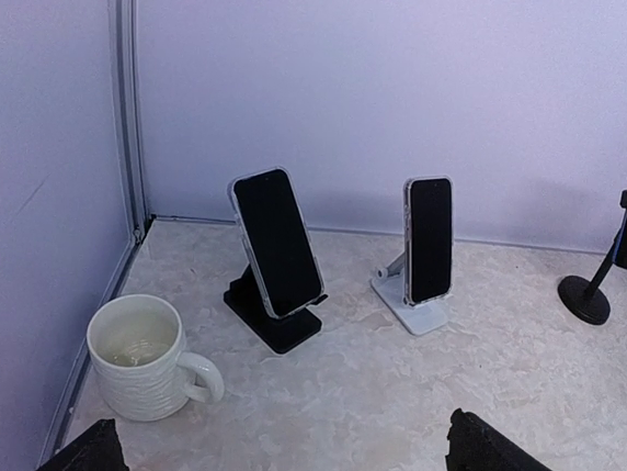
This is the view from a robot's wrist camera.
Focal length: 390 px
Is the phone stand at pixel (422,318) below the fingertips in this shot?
No.
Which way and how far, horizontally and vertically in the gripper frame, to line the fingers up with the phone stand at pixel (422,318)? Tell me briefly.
Move 18.3 cm to the right and 19.9 cm down.
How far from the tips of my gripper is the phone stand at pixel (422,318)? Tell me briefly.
Around 42.1 cm to the phone stand at pixel (422,318).
